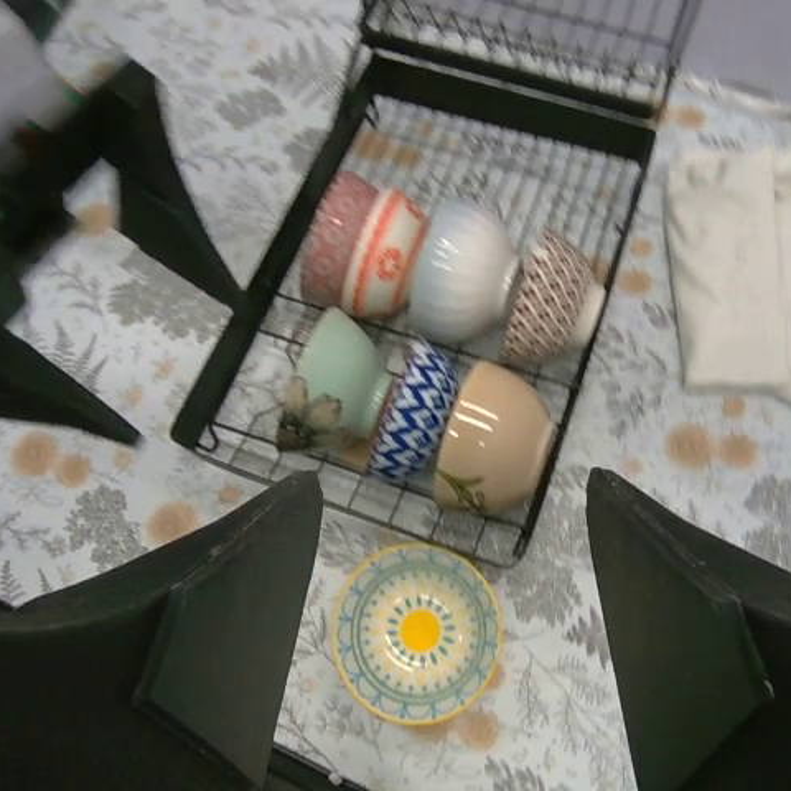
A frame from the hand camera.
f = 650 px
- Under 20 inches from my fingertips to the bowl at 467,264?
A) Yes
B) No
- A
